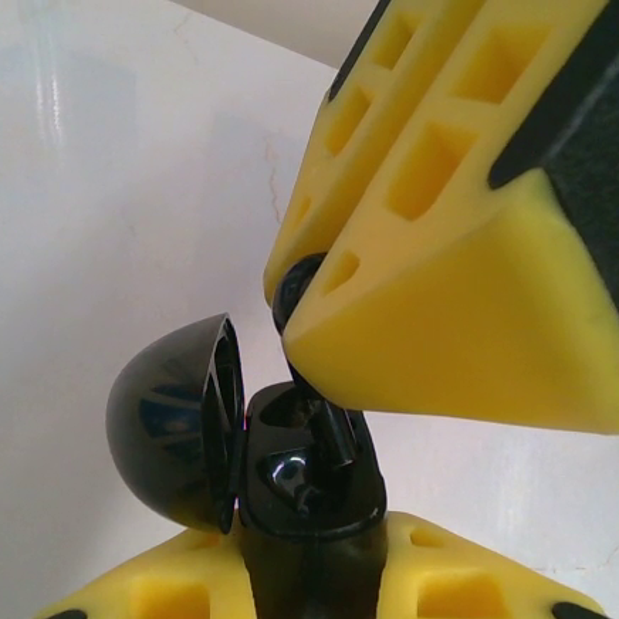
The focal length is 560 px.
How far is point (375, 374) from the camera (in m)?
0.066
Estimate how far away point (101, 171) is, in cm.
35.0
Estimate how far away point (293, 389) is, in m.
0.100
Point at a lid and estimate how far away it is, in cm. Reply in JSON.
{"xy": [175, 403], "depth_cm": 7.6}
